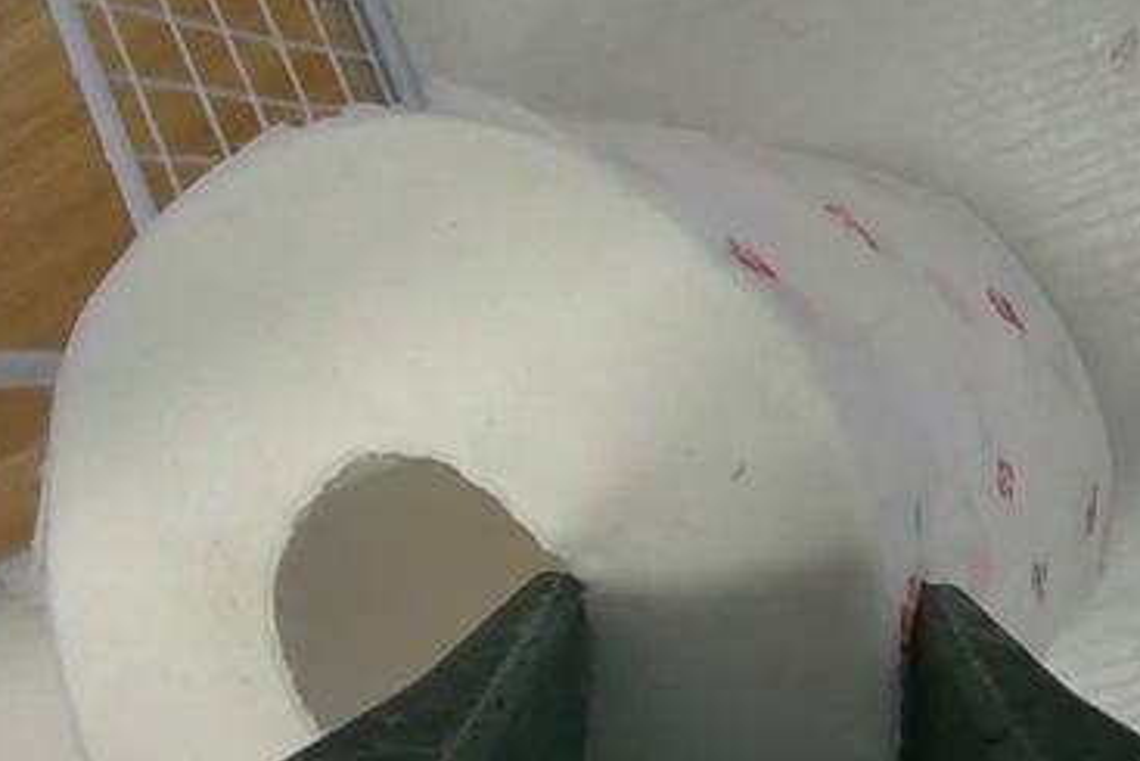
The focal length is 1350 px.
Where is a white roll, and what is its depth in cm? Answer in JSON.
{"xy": [473, 355], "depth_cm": 13.6}
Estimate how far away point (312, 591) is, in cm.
15.2
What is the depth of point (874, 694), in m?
0.13
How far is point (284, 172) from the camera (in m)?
0.14
